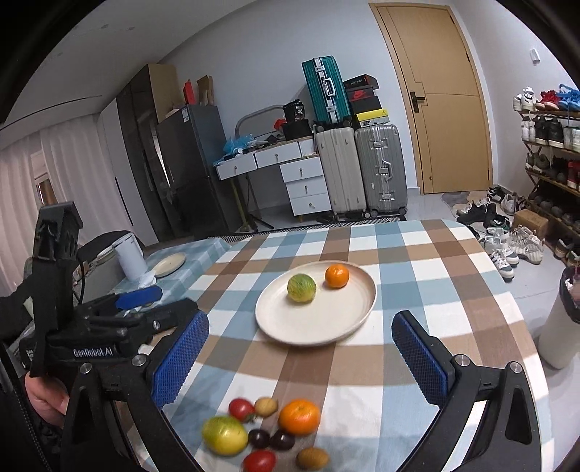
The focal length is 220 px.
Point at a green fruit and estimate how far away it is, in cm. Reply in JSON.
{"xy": [301, 287], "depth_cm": 35.6}
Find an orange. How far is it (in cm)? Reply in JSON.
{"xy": [299, 418], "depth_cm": 17.1}
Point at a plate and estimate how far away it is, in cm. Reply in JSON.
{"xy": [337, 312], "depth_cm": 33.9}
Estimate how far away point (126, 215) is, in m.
2.541
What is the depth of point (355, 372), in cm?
24.0
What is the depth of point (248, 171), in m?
1.841
